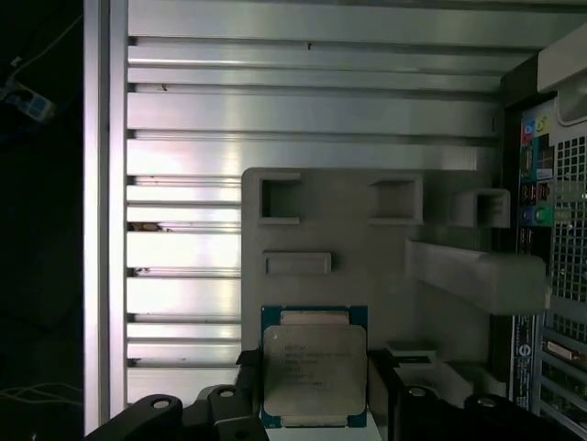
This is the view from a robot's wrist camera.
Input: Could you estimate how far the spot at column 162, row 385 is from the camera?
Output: ~12.5 in.
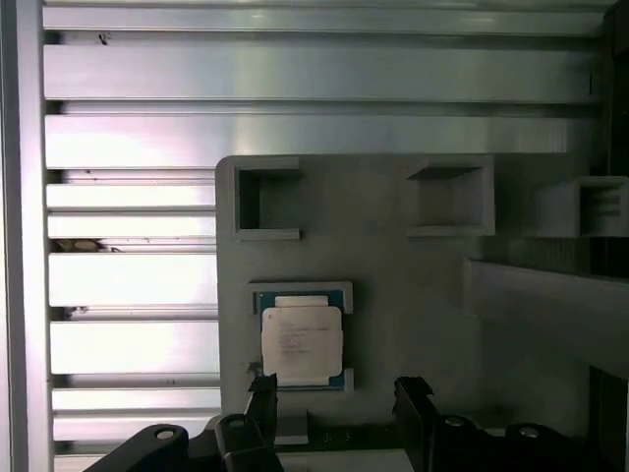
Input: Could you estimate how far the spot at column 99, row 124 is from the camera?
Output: ~8.7 in.
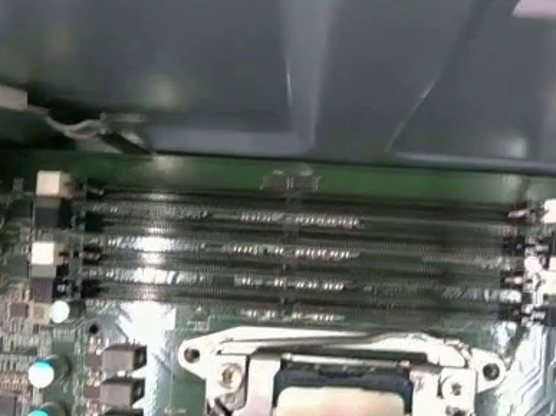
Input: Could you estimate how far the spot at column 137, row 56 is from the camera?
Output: ~4.7 in.
